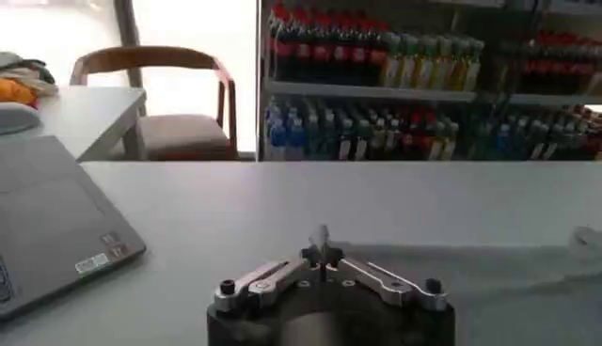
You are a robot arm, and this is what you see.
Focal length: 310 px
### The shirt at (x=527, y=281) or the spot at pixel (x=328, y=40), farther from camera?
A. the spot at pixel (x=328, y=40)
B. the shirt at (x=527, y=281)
A

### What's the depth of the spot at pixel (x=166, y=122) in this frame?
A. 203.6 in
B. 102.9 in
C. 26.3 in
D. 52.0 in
D

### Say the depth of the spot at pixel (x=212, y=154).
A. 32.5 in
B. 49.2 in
B

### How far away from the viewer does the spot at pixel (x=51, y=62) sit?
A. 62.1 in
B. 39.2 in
A

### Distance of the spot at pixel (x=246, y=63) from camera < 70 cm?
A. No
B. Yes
A

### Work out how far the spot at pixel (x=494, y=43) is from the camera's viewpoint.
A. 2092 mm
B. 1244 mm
B

